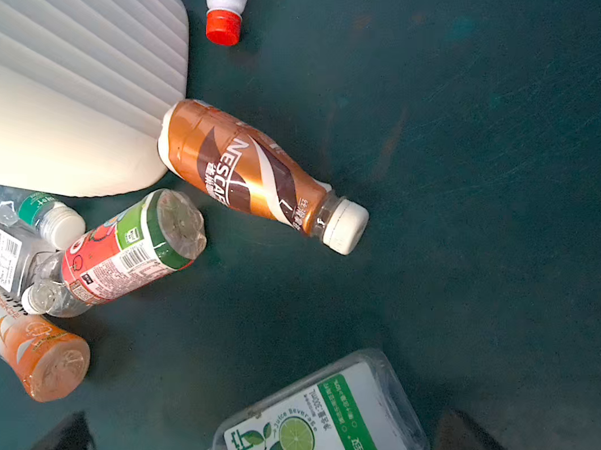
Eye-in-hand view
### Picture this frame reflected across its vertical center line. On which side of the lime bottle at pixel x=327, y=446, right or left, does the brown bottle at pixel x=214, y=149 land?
right

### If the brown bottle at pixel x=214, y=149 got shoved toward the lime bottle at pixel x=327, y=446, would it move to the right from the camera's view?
yes

